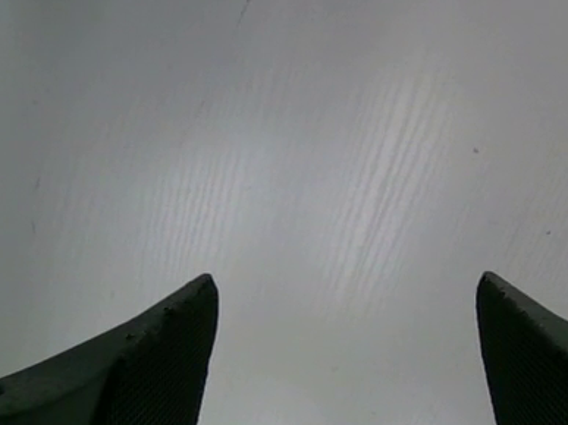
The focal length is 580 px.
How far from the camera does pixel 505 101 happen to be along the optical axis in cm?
26.1

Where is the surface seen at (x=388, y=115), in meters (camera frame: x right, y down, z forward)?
(0.048, -0.045, 0.258)

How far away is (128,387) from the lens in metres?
0.092

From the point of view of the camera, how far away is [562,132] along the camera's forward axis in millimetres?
270

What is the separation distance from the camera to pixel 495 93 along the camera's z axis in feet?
0.850

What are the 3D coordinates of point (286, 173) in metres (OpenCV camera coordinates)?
(0.001, -0.018, 0.265)

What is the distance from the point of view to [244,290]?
28.7 cm

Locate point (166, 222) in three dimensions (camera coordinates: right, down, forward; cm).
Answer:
(-5.3, 0.4, 26.8)

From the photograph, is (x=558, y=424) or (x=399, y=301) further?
(x=399, y=301)

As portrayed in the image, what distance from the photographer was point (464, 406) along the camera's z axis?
335 mm

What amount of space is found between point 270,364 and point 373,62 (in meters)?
0.164

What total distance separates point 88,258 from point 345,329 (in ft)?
0.433

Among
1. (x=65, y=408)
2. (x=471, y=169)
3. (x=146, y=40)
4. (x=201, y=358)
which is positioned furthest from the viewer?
(x=471, y=169)

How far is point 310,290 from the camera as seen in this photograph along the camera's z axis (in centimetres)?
29.1

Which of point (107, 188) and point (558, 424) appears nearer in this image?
point (558, 424)

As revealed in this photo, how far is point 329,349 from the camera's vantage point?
0.306m

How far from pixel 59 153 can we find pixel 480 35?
0.625 feet

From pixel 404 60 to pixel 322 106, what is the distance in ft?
0.137

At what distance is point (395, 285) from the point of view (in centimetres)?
29.5

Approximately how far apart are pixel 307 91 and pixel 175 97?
0.184ft

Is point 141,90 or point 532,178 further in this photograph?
point 532,178

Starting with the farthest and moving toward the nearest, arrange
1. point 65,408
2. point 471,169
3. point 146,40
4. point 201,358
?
point 471,169
point 146,40
point 201,358
point 65,408

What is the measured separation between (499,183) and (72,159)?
0.200 metres
